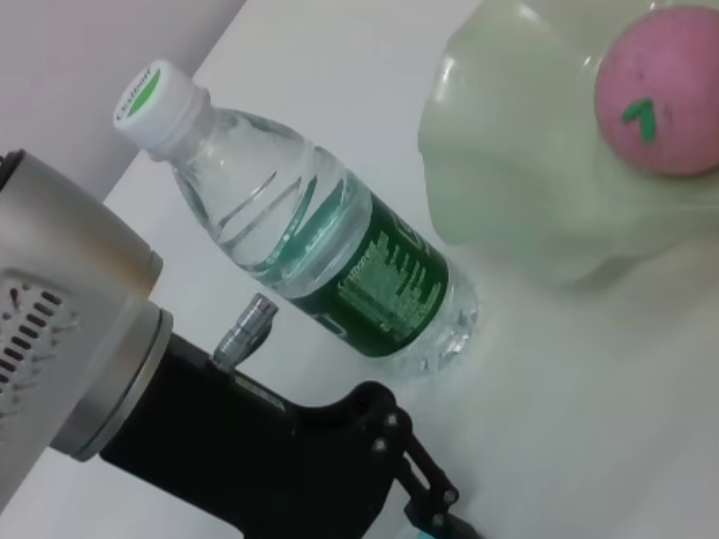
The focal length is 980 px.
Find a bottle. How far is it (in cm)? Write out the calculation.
Position in the image: (276, 201)
Opposite edges: (138, 76), (449, 360)
Span in pixels = √((449 − 138)² + (360 − 76)²) = 421 px
Actual span ≈ 17.8 cm
Distance from the camera = focal length × actual span / span in pixels = 980 × 17.8 / 421 = 41.4 cm
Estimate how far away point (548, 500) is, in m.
0.378
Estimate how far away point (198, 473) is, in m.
0.305
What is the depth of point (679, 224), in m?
0.379
